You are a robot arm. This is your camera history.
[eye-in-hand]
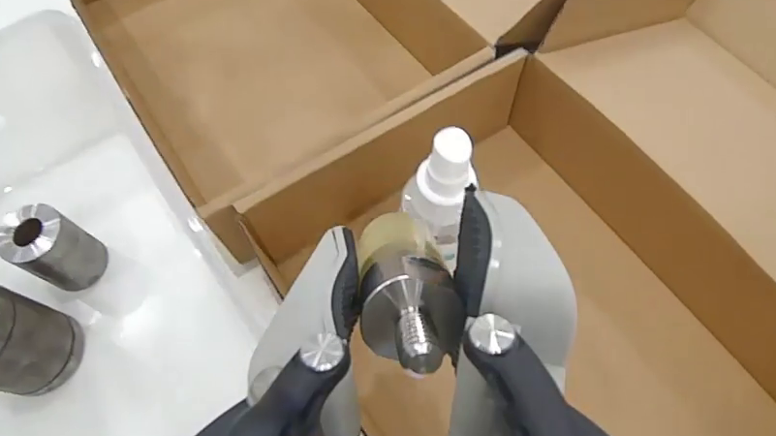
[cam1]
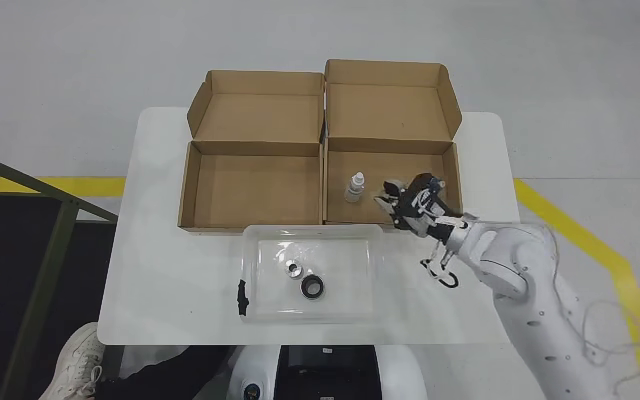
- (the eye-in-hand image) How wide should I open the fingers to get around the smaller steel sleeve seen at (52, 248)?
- 3.8 cm
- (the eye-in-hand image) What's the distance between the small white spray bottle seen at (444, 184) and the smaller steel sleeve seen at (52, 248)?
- 23.0 cm
